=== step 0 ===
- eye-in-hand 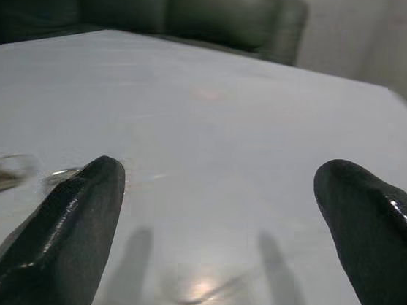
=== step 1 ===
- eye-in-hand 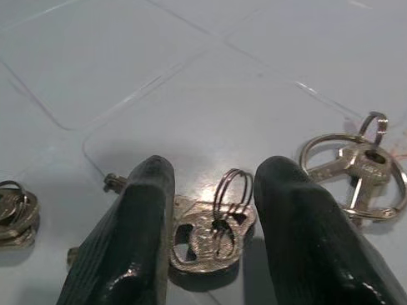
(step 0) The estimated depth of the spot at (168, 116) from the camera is 14.5 inches.
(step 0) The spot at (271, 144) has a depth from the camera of 13.7 inches.
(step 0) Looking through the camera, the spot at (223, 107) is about 17.0 inches away.
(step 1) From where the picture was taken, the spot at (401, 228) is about 4.6 inches away.
